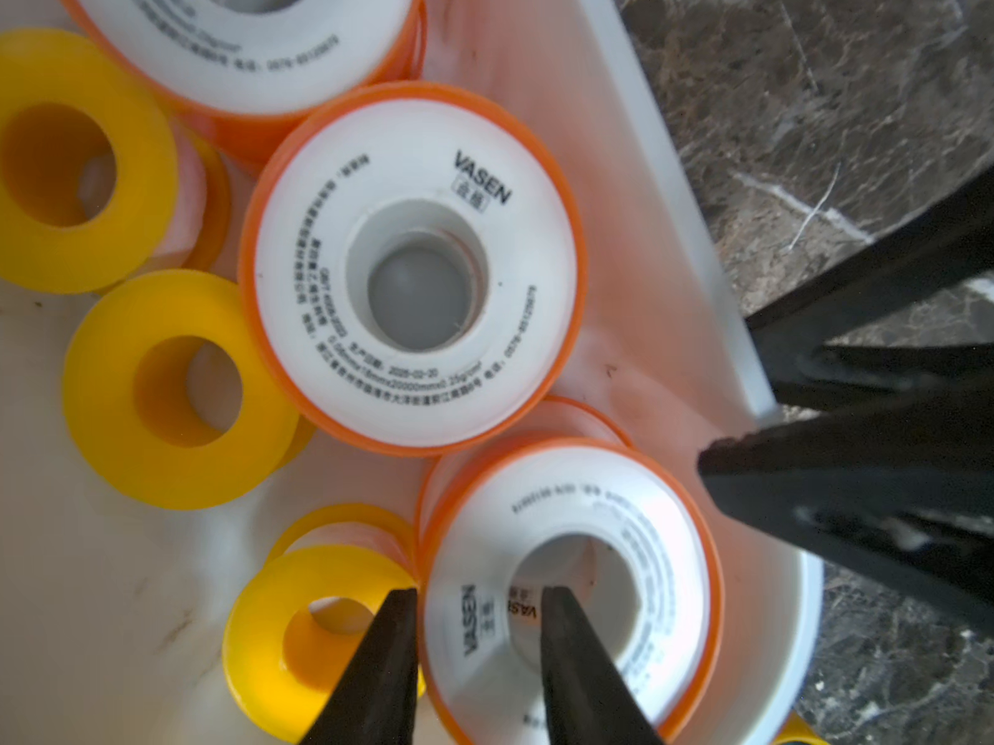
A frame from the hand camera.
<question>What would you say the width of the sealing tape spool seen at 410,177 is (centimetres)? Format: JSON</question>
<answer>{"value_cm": 7.2}</answer>
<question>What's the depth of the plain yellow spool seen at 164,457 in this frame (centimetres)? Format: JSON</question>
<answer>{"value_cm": 10.8}</answer>
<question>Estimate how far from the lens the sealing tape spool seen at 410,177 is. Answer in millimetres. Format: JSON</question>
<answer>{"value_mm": 88}</answer>
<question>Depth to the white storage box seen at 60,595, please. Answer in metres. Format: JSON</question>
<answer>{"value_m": 0.096}</answer>
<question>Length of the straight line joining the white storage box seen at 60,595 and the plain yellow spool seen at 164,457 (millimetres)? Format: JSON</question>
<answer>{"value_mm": 33}</answer>
